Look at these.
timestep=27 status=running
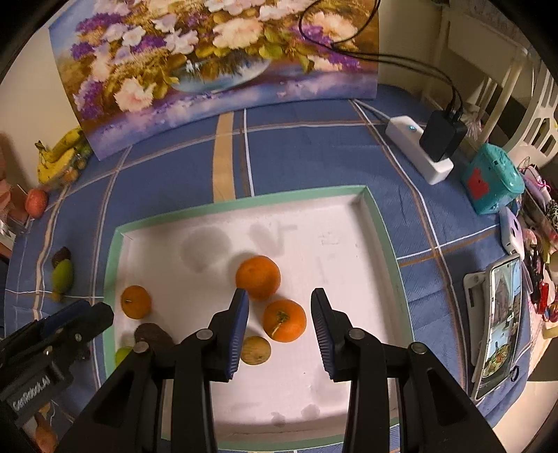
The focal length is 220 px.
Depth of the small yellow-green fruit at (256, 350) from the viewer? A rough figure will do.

It's about 15 centimetres away.

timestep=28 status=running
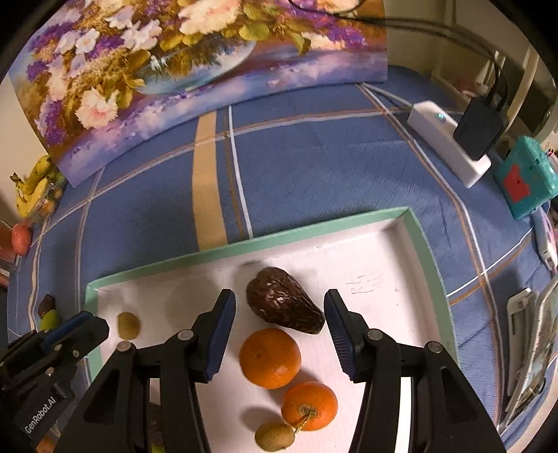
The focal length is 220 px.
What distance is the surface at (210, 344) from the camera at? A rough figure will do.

Maybe 7 centimetres.

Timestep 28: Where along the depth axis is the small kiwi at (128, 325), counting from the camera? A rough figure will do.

Roughly 14 centimetres.

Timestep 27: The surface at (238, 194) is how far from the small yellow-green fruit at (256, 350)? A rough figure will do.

Estimated: 16 centimetres.

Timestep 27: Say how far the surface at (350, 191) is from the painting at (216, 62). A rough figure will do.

Estimated: 29 centimetres.

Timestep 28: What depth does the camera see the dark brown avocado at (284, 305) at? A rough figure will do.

12 centimetres or so.

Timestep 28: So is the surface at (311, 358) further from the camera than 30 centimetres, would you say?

No

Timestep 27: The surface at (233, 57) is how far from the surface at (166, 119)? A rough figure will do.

About 16 centimetres, straight-line.

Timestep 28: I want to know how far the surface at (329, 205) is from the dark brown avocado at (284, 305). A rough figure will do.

Looks like 9 centimetres.

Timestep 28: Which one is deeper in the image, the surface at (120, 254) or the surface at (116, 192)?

The surface at (116, 192), it's more distant.

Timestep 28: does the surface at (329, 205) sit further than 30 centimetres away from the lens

No

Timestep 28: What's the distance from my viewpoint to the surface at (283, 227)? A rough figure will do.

It's about 16 centimetres away.

